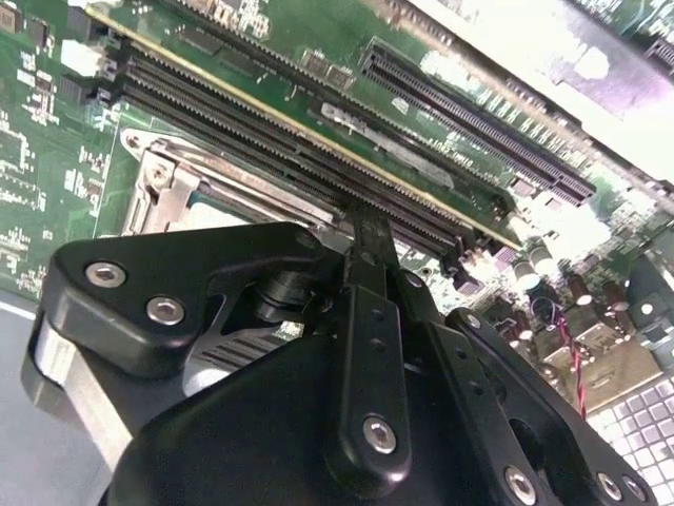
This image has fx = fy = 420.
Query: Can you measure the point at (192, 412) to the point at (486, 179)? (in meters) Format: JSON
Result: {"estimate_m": 0.130}
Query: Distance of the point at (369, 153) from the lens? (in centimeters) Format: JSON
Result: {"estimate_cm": 13.4}
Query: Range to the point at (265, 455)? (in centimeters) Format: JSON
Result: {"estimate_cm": 5.9}
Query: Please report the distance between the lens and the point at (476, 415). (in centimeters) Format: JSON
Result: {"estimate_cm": 7.4}
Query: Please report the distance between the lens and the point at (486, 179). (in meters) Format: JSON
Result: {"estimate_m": 0.153}
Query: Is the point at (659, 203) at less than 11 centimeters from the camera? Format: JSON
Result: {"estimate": false}
